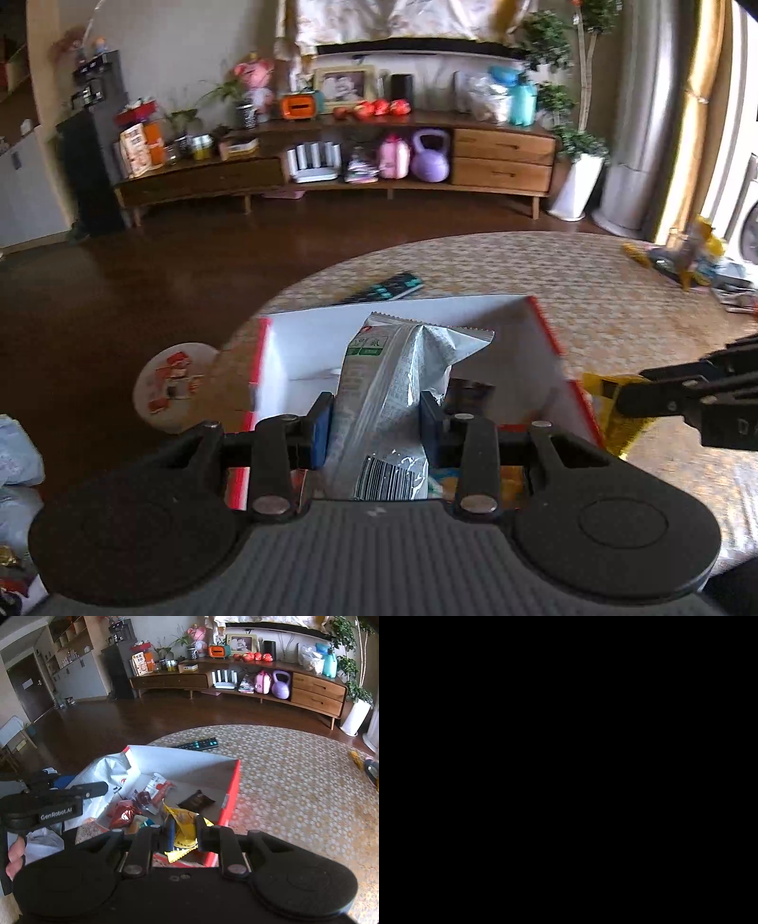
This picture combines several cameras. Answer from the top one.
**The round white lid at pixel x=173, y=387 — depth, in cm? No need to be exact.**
77cm.

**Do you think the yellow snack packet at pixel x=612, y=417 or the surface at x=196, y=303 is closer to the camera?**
The yellow snack packet at pixel x=612, y=417.

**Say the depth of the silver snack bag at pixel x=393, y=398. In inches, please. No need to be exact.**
5in.

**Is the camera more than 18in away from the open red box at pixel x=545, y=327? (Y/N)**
N.

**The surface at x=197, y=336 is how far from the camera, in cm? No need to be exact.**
122cm.

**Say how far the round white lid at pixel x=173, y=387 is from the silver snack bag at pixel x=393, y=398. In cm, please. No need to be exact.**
83cm.

